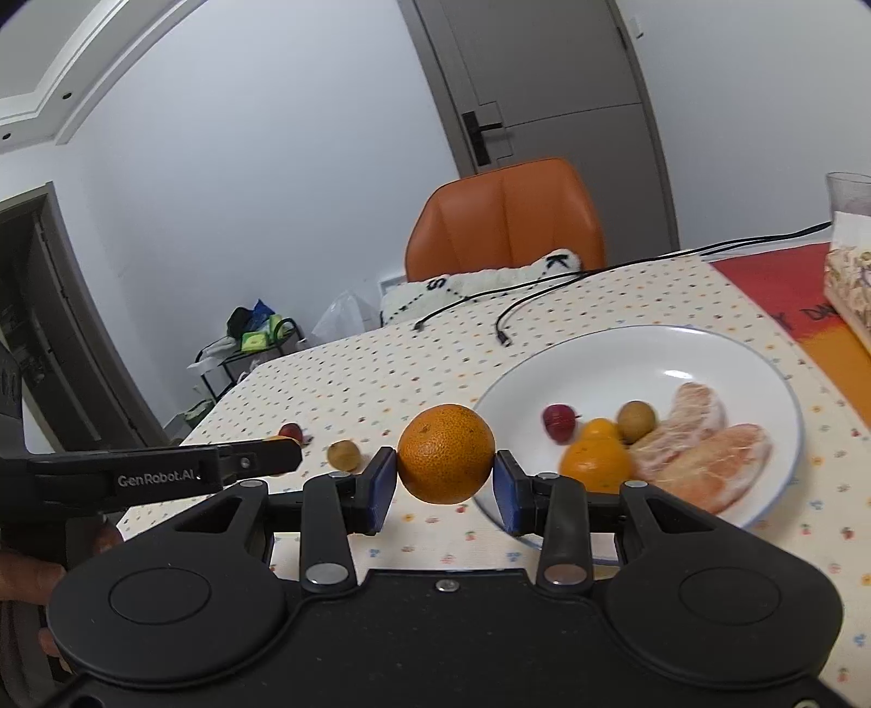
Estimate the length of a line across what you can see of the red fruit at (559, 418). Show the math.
Real size: about 2.8 cm
Endpoints: (559, 403), (559, 445)
Apparent size = 445 - 403 = 42 px
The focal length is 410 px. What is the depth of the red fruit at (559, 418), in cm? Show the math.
Depth = focal length * real size / apparent size = 410 * 2.8 / 42 = 27.3 cm
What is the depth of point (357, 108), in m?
1.498
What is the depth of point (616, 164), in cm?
148.6
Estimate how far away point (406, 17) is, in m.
1.260
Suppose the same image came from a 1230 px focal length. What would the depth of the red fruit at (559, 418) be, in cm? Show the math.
Depth = focal length * real size / apparent size = 1230 * 2.8 / 42 = 82.0 cm
